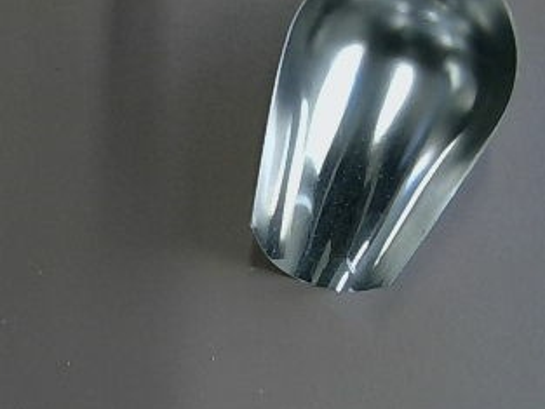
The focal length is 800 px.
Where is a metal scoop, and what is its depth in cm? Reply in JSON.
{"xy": [399, 60], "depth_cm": 34.8}
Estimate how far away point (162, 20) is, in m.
0.381
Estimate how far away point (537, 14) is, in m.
0.374
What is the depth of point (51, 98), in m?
0.381
